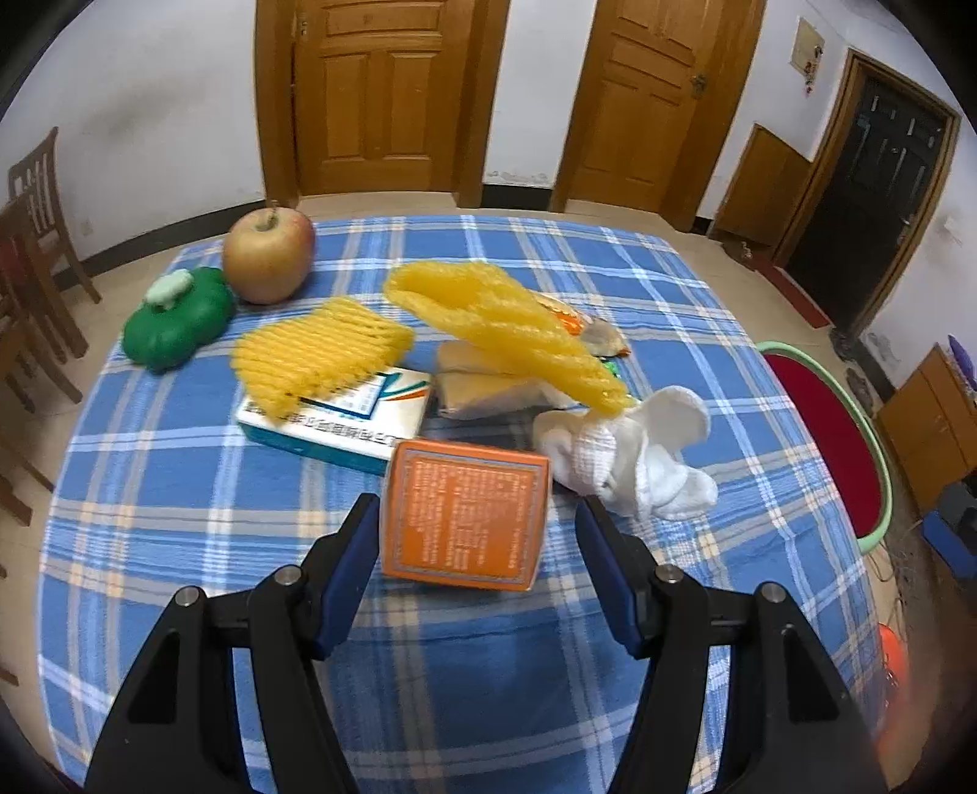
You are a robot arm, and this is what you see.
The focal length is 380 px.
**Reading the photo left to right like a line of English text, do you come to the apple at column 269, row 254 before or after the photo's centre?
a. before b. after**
a

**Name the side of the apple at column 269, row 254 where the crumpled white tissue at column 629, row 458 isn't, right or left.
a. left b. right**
a

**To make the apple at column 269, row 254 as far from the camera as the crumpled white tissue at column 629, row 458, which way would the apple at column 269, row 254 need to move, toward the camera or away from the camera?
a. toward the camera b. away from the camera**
a

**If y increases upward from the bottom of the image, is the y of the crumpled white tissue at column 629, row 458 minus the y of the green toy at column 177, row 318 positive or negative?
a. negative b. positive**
a

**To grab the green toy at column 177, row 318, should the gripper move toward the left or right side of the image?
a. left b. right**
a

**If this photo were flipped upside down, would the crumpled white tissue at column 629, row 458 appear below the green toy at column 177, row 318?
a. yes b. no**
b

